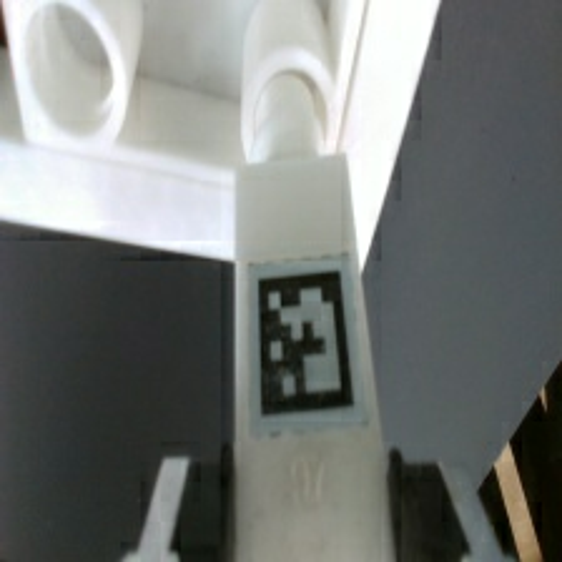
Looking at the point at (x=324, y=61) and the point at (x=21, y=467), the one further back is the point at (x=21, y=467).
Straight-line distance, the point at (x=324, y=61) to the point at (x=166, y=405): 16.5 cm.
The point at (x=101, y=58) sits 14.6 cm from the camera.
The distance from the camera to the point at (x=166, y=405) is 24.1 cm.
